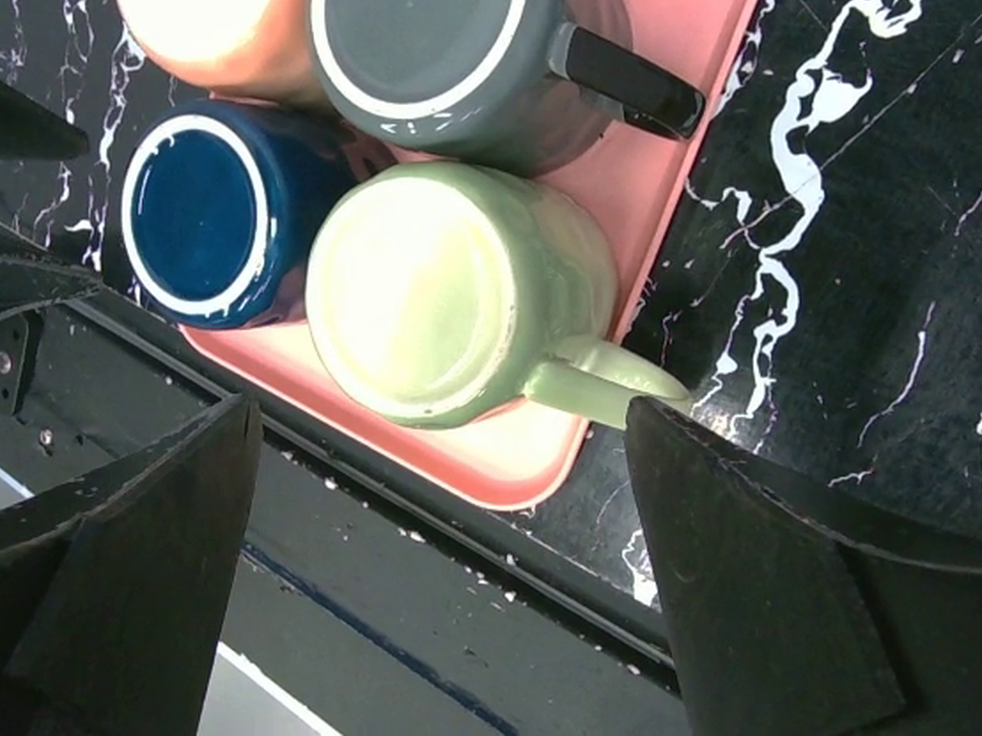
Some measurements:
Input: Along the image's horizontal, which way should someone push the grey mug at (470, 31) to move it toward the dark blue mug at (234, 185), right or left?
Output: left
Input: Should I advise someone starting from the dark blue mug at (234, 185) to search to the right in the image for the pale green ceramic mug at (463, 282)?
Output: yes
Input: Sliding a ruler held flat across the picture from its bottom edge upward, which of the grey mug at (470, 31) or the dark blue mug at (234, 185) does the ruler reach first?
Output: the dark blue mug
